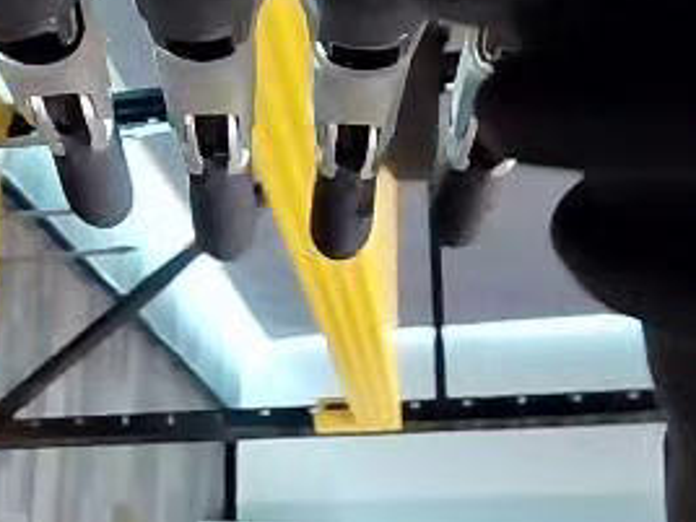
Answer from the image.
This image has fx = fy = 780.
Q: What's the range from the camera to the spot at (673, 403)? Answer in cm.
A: 7.2 centimeters
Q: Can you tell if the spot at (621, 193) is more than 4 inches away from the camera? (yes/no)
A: No
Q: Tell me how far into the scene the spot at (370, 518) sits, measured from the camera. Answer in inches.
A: 86.1 inches
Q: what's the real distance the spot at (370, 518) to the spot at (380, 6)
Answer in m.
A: 2.230 meters
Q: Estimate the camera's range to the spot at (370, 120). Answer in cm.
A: 15.3 centimeters
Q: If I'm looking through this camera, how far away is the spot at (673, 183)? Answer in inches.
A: 2.3 inches
